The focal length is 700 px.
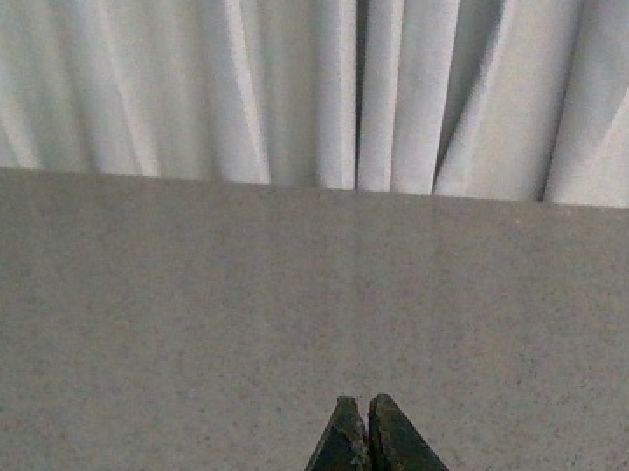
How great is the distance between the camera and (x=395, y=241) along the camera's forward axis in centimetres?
59.8

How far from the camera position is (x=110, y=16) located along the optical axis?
2.125 ft

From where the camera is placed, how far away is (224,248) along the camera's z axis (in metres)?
0.600

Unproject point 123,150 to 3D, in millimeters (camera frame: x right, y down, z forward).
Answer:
(-197, -87, 720)

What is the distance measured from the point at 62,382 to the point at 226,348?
0.110 meters

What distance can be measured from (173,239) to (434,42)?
0.278 m

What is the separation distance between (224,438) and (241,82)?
0.355 m

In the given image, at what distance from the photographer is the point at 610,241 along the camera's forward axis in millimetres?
585

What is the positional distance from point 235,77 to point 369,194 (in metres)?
0.168

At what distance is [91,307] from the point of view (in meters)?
0.525

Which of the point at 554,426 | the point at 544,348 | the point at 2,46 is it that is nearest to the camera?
the point at 554,426

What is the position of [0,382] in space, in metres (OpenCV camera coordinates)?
(-0.207, 0.098, 0.454)

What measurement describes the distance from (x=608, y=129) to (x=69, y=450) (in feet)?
1.570

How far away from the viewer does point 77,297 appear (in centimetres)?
53.7

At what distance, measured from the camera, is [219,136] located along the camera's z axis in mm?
691

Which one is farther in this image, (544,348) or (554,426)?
(544,348)

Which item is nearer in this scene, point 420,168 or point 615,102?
point 615,102

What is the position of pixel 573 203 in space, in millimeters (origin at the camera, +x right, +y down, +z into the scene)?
(238, -29, 640)

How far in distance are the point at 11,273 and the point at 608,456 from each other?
0.465 m

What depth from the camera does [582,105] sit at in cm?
58.6

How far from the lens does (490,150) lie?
0.642 metres

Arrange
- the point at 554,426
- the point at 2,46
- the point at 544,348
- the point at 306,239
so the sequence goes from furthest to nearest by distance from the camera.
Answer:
1. the point at 2,46
2. the point at 306,239
3. the point at 544,348
4. the point at 554,426

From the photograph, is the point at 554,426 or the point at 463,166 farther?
the point at 463,166
